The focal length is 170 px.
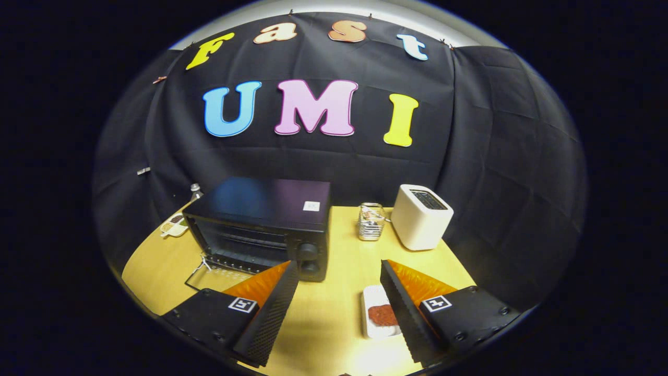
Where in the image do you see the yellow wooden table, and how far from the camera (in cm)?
[339, 245], 47.6 cm

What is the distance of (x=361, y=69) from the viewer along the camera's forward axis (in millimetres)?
591

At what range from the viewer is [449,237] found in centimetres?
96.7

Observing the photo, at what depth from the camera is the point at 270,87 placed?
58.3cm

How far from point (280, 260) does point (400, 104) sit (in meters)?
0.878

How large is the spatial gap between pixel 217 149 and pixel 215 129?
121 millimetres

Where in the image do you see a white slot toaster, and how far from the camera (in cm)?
(421, 216), 40.8 cm

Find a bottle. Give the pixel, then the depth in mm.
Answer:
(195, 191), 379 mm

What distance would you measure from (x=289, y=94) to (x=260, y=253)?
2.369ft

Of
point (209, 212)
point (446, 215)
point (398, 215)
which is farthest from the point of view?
point (398, 215)

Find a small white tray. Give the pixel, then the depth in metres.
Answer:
[371, 300], 0.269 metres

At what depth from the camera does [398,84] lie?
63.9 cm

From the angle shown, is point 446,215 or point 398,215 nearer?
point 446,215

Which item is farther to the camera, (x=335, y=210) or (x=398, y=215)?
(x=335, y=210)

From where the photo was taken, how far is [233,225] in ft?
0.845

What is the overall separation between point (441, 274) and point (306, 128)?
2.610 ft

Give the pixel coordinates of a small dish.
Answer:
[175,227]

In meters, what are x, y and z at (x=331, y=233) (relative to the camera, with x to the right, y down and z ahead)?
(-0.023, 0.141, 0.537)

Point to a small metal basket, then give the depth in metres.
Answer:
[371, 222], 0.501 metres

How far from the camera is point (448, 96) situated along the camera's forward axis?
2.231ft

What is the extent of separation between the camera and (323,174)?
0.796 meters

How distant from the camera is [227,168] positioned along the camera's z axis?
711 mm

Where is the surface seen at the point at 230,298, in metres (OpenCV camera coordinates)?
(-0.060, 0.066, 0.063)
